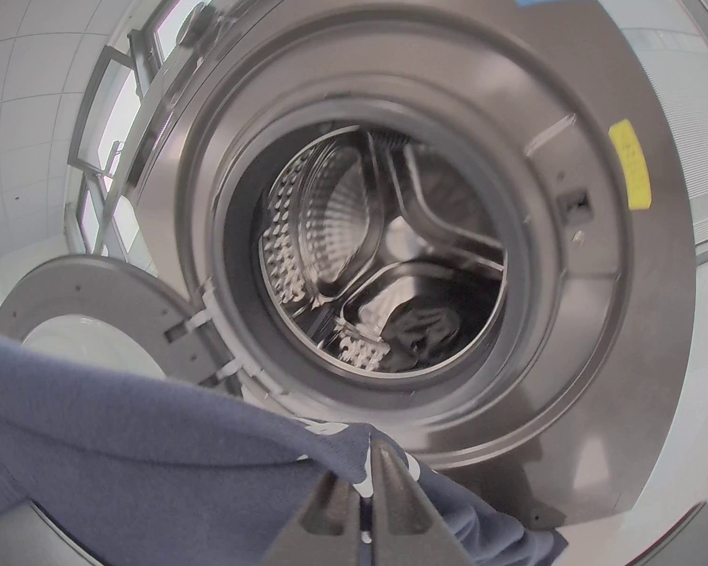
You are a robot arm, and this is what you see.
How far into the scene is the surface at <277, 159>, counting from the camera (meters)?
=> Close to 0.229 meters.
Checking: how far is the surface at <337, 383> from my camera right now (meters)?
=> Somewhere near 0.306 meters.
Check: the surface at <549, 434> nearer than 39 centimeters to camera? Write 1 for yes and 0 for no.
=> 1
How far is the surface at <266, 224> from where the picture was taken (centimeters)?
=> 30.4 centimeters, roughly.
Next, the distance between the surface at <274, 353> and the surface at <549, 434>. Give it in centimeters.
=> Approximately 31.8 centimeters.
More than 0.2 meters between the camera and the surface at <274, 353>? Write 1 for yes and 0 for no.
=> 1
